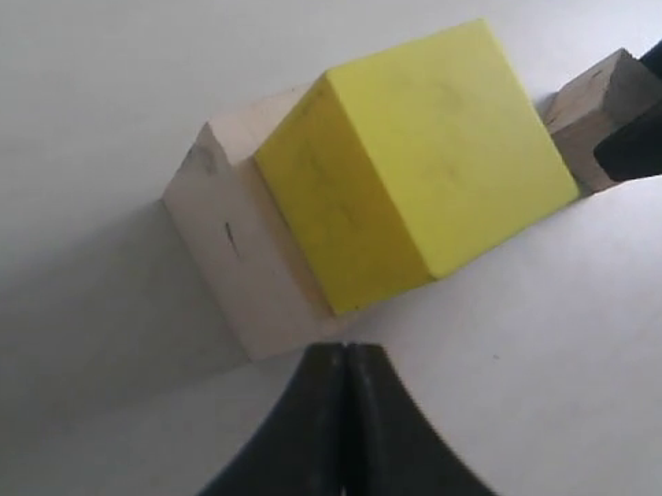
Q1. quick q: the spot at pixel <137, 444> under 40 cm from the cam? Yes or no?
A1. yes

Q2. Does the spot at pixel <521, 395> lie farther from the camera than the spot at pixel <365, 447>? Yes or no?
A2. yes

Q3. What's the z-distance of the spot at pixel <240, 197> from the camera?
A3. 22.1 cm

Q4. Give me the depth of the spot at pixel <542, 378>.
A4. 34.4 cm

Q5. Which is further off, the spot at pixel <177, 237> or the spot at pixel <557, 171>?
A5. the spot at pixel <177, 237>

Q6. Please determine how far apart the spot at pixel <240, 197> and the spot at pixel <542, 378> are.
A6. 20.1 cm

